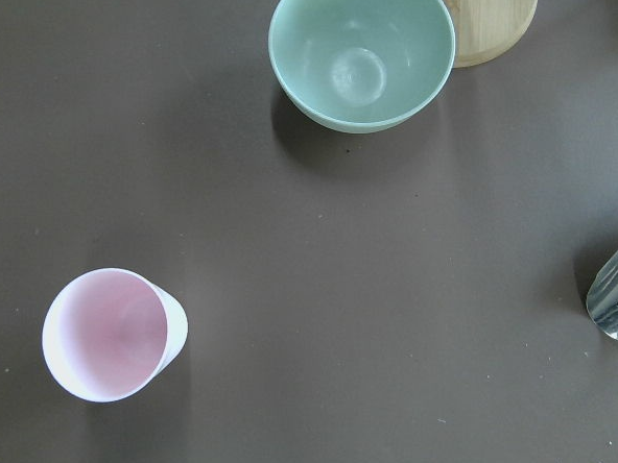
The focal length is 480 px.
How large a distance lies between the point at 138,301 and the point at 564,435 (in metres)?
0.328

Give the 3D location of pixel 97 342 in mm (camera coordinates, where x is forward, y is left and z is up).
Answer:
(341, 149, -79)

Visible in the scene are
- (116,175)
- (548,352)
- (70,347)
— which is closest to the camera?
(70,347)

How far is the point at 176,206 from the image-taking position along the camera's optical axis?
38.2 cm

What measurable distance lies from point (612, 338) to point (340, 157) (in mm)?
245

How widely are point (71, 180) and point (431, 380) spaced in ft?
1.051

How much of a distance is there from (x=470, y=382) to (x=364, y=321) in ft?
0.288

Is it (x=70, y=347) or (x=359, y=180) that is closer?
(x=70, y=347)

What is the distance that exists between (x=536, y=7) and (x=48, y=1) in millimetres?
422

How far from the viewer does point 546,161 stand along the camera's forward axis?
1.269 feet

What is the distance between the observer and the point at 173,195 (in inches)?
15.12

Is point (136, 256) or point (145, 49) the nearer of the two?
point (136, 256)

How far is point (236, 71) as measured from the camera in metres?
0.403

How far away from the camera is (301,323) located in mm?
366

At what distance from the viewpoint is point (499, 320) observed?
1.198 feet

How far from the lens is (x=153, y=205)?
1.255 feet

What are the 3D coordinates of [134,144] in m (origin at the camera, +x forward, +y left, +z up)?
(0.392, 0.143, 0.071)

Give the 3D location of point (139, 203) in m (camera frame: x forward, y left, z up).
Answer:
(0.383, 0.135, 0.022)

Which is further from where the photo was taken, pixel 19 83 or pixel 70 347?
pixel 19 83

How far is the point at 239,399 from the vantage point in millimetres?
356

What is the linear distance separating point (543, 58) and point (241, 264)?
11.90 inches

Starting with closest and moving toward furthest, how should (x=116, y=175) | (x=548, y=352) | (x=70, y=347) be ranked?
1. (x=70, y=347)
2. (x=548, y=352)
3. (x=116, y=175)

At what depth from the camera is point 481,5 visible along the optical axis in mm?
400
